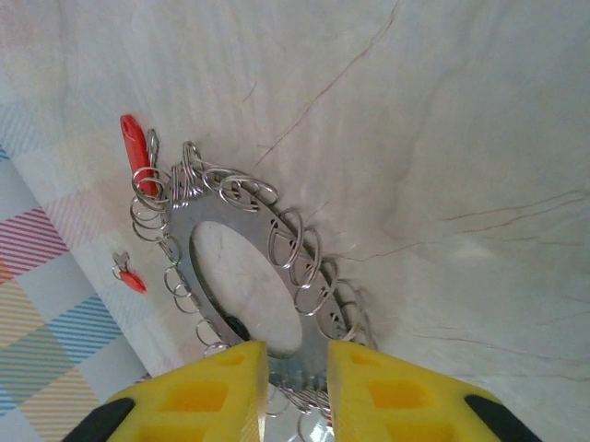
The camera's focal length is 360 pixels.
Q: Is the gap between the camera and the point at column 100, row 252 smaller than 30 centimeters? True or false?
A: False.
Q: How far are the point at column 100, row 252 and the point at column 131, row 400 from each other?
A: Around 38.5 centimeters.
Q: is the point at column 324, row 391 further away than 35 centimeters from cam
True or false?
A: False.
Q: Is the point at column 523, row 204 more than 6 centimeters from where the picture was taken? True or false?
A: True.
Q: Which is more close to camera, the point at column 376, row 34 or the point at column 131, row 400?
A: The nearer one is the point at column 131, row 400.
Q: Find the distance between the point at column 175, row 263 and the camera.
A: Somewhere near 24.1 centimeters.
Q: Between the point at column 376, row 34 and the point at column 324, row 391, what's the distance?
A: Somewhere around 16.7 centimeters.
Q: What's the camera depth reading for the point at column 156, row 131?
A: It's roughly 18.2 centimeters from the lens.
